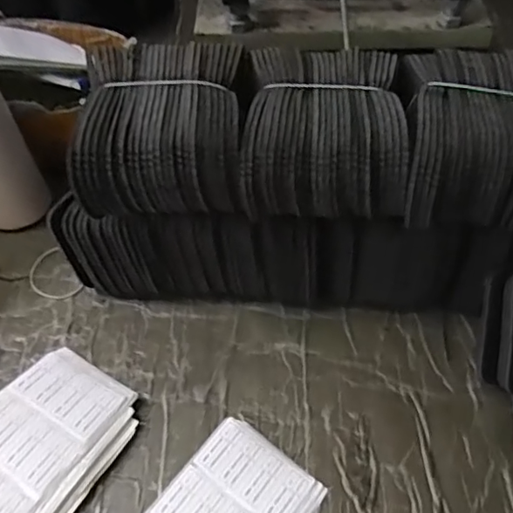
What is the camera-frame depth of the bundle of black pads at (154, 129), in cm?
40.8
